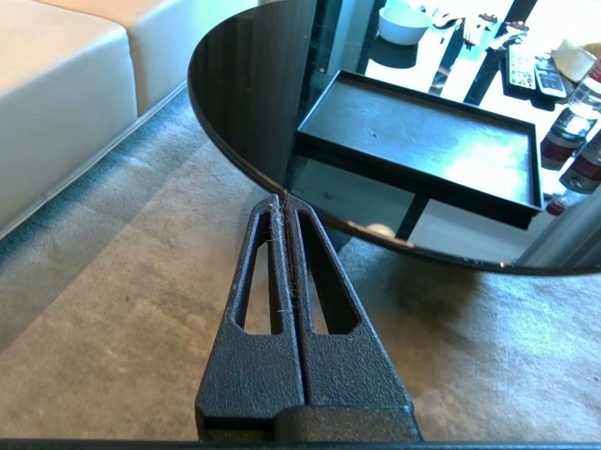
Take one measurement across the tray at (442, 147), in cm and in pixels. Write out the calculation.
Actual size: about 36.1 cm
Opposite edges: (313, 105), (539, 180)
Size in the image = sqrt((539 - 313)^2 + (180 - 105)^2) = 238 px
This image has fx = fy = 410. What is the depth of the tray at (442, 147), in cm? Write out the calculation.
Distance from the camera = focal length * actual size / size in the image = 410 * 36.1 / 238 = 62.2 cm
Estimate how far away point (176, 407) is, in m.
0.78
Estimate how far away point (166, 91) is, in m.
1.27
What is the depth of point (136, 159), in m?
1.27
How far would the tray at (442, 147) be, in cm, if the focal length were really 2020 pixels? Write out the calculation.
Distance from the camera = focal length * actual size / size in the image = 2020 * 36.1 / 238 = 306.4 cm
